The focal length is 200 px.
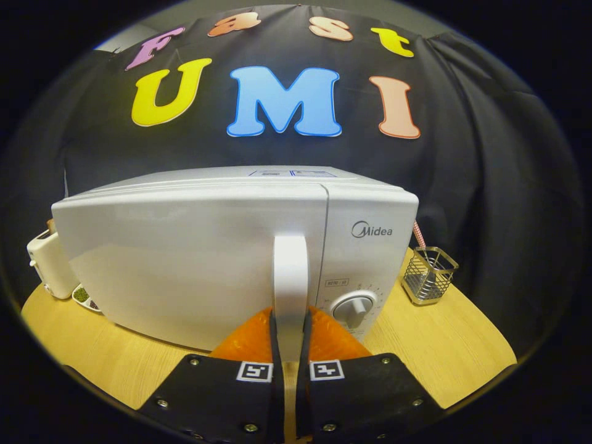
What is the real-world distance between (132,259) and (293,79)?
0.645m

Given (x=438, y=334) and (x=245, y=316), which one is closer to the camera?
(x=245, y=316)

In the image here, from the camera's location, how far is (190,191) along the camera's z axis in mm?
112

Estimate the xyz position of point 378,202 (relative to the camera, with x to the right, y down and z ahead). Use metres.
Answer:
(0.053, -0.015, 0.120)

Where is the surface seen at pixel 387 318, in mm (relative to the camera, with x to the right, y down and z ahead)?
(156, 183, 277)

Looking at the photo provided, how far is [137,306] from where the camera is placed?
0.143 meters

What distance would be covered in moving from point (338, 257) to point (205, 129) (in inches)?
22.51

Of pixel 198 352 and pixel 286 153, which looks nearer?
pixel 198 352

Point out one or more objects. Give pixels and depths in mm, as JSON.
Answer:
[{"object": "glossy white microwave door", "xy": [187, 265], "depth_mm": 125}, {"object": "white vertical bar handle", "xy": [290, 277], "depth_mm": 106}]

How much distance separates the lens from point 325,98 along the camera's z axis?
49.3 centimetres

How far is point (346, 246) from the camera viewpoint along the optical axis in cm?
12.8

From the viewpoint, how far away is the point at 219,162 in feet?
1.724

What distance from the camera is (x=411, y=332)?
0.239m

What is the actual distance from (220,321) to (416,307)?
0.339 metres

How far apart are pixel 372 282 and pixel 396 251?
3.4cm

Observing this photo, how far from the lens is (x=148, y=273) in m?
0.127

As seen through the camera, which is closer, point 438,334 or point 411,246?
point 438,334

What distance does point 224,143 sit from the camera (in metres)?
0.510
